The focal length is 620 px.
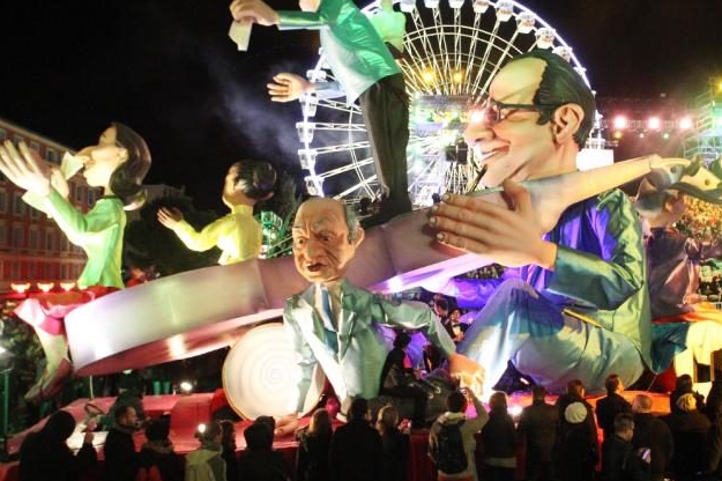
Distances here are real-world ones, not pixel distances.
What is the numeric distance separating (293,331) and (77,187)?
44.9 meters

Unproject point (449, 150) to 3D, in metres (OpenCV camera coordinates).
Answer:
(2.12, -2.12, 14.56)

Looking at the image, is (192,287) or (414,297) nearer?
(192,287)

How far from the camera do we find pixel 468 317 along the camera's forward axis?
10.2 metres

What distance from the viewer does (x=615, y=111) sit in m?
39.9

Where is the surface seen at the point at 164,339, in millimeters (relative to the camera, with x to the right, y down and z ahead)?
(-1685, 854, 5535)

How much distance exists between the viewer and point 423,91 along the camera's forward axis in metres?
15.1

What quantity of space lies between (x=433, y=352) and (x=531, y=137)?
3.44 metres

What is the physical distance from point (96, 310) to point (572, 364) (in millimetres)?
4323

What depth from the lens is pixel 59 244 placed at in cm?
4811

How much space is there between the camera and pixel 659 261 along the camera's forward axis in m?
7.31

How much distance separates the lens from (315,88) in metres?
7.23

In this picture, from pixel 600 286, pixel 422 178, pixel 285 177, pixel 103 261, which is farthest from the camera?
pixel 285 177

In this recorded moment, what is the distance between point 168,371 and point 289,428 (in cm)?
319

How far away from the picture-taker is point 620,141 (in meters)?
36.4

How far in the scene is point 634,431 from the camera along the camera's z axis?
4303mm

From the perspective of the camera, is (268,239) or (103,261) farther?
(268,239)

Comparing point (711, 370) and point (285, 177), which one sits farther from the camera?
point (285, 177)

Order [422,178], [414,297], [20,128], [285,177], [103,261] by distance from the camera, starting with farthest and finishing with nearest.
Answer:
[20,128] → [285,177] → [422,178] → [414,297] → [103,261]

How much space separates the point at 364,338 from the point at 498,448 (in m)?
1.40

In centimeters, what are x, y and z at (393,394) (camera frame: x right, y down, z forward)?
(29, 136, 545)

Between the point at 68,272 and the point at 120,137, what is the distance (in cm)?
4696

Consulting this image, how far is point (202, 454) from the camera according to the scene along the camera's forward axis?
4.03m
